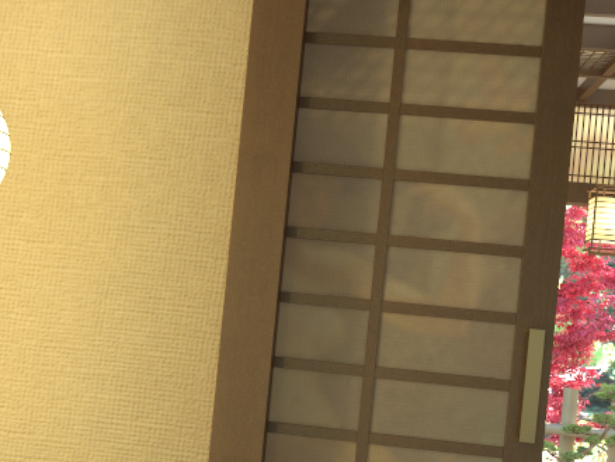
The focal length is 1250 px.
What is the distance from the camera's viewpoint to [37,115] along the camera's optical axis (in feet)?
11.1

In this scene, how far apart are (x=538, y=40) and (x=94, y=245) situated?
51.9 inches

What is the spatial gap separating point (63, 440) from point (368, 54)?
1347 millimetres

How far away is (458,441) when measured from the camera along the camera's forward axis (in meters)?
3.41

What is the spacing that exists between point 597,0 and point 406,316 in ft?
11.4

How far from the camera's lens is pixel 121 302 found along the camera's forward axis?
3.33 metres

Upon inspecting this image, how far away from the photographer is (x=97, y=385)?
10.9ft

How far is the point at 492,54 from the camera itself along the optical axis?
3480 mm

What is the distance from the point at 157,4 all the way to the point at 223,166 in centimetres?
48

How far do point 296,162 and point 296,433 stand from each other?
0.75 m

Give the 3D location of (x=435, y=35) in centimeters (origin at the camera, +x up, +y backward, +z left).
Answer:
(53, -349, -34)

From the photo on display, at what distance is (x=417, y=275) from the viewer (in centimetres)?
344

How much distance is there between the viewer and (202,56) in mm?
3378

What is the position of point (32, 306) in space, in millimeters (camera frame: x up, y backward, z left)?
(-206, -3339, 748)

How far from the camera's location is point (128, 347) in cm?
332

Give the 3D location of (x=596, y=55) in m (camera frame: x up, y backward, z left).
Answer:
(1.01, -7.53, -1.65)

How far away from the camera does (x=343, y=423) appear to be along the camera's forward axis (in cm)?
342

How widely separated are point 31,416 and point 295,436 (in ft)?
2.38
